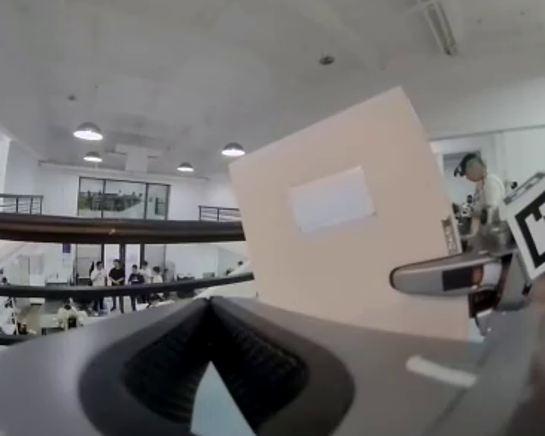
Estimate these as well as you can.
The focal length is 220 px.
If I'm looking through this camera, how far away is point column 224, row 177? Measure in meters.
6.9
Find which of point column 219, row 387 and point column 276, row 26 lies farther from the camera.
point column 276, row 26
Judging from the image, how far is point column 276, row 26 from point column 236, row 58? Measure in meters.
0.9
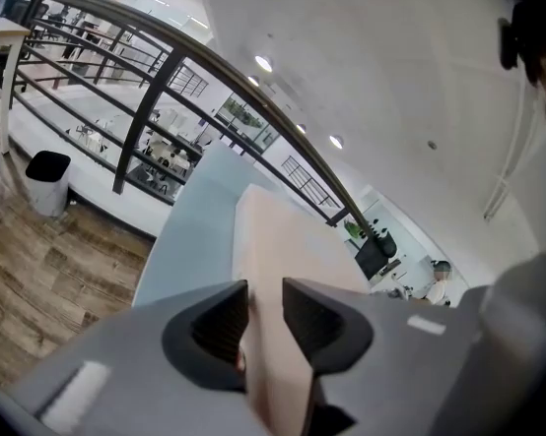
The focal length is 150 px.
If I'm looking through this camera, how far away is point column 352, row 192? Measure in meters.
4.6
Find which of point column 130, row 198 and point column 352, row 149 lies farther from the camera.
point column 352, row 149
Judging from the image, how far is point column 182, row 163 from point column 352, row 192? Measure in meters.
6.1
